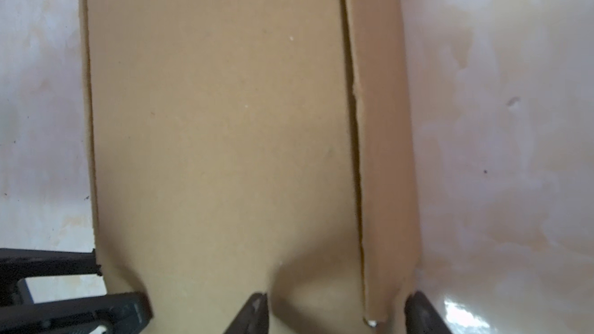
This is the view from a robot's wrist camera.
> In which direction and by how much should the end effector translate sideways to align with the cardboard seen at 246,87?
Left by 2.9 cm.
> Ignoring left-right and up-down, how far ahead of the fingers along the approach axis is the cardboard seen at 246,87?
3.7 cm.
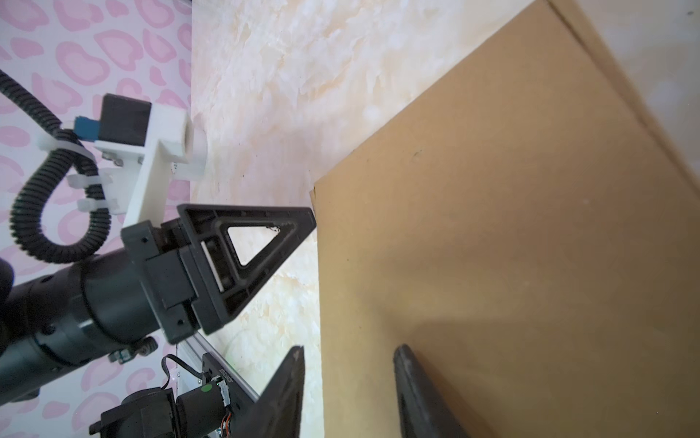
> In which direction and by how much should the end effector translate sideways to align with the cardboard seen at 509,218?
Right by 6.2 cm.
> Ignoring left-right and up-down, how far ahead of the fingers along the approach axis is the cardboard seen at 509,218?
2.1 cm.
